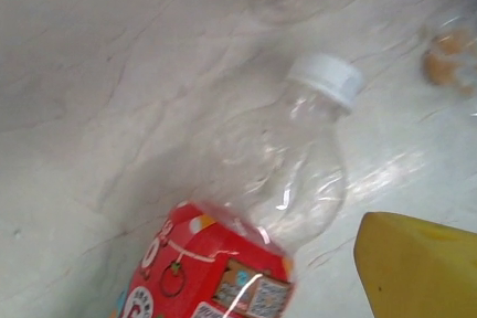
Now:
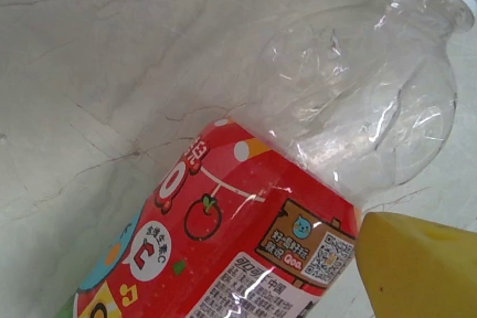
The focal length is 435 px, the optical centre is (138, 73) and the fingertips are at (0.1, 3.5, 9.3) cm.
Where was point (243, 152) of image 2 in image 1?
[196, 226]
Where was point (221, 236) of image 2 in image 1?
[186, 292]
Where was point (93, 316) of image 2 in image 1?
out of view
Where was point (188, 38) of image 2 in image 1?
[154, 138]
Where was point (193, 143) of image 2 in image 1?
[164, 222]
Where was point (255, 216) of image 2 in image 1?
[208, 274]
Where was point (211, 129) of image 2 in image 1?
[175, 210]
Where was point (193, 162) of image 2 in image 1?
[163, 237]
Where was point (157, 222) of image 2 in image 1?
[141, 287]
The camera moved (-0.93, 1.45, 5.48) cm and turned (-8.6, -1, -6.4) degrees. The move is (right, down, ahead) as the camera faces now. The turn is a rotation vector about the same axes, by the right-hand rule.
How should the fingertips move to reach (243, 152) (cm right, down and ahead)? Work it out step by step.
In image 1: (196, 226)
Lens distortion: small
With the camera's turn undone = (196, 226) rotated by (8.6, 1, 6.4) degrees = (188, 162)
Shift in x = 188 - 243 = -55 px
Pixels from centre = 188 - 138 = 50 px
Depth = (focal length * move right - pixels from centre * move ahead) / shift = (435 * (-0.93) - 50 * 5.48) / (-55) = (-404.55 - 274) / (-55) = -678.55 / (-55) = 12.3 cm
Right of the camera = (x - centre x) * depth / focal length = (243 - 138) * 12.3 / 435 = 3.0 cm
Down from the camera = (y - centre y) * depth / focal length = (152 - 73) * 12.3 / 435 = 2.2 cm
From the fingertips = (right, down, depth) - fingertips = (3.0, 2.2, 12.3) - (0.1, 3.5, 9.3) = (2.9, -1.3, 3.0) cm
Between the fingers? no
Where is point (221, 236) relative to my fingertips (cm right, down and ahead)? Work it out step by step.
In image 1: (186, 292)
Lens distortion: small
With the camera's turn undone = (186, 292) rotated by (8.6, 1, 6.4) degrees = (171, 220)
Shift in x = 171 - 221 = -50 px
Pixels from centre = 171 - 138 = 33 px
Depth = (focal length * move right - pixels from centre * move ahead) / shift = (435 * (-0.93) - 33 * 5.48) / (-50) = (-404.55 - 180.84) / (-50) = -585.39 / (-50) = 11.7 cm
Right of the camera = (x - centre x) * depth / focal length = (221 - 138) * 11.7 / 435 = 2.2 cm
Down from the camera = (y - centre y) * depth / focal length = (236 - 73) * 11.7 / 435 = 4.4 cm
From the fingertips = (right, down, depth) - fingertips = (2.2, 4.4, 11.7) - (0.1, 3.5, 9.3) = (2.1, 0.9, 2.4) cm
Between the fingers? no
